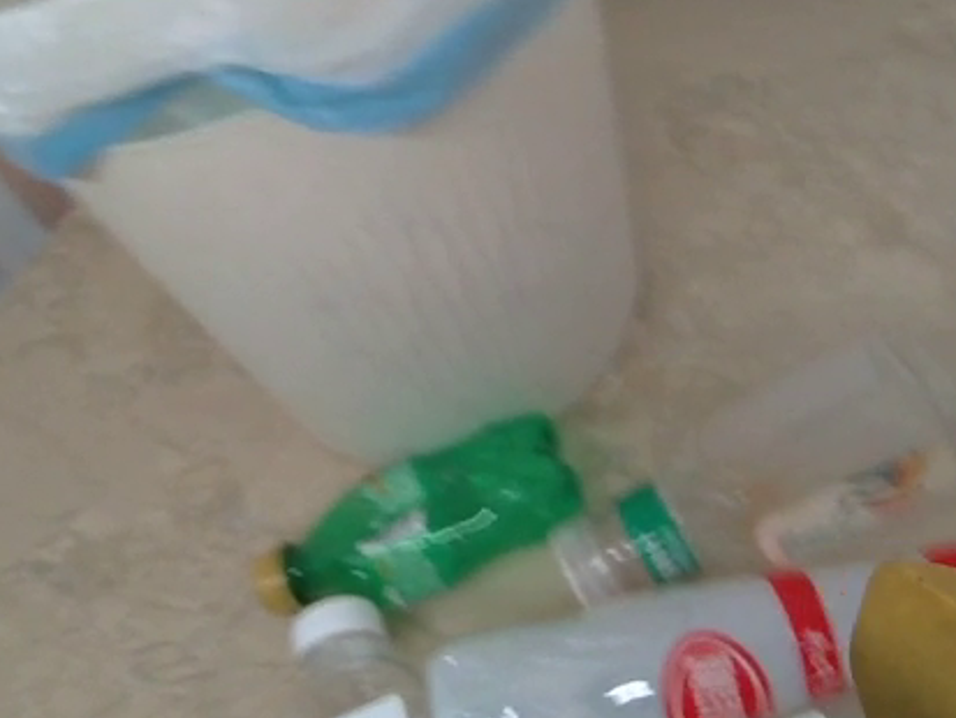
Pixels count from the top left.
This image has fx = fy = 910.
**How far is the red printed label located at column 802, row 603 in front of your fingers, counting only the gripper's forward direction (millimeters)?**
168 mm

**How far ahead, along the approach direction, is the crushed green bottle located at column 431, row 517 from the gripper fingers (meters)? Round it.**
0.24 m

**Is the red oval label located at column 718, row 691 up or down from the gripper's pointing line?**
down

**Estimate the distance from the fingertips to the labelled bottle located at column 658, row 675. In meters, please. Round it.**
0.26 m

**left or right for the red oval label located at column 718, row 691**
right

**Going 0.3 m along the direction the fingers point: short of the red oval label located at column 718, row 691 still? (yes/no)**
no

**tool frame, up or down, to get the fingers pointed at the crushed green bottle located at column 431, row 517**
down

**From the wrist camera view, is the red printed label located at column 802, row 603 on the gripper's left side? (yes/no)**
no

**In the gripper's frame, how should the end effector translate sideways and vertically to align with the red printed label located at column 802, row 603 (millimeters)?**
right: 143 mm and down: 176 mm

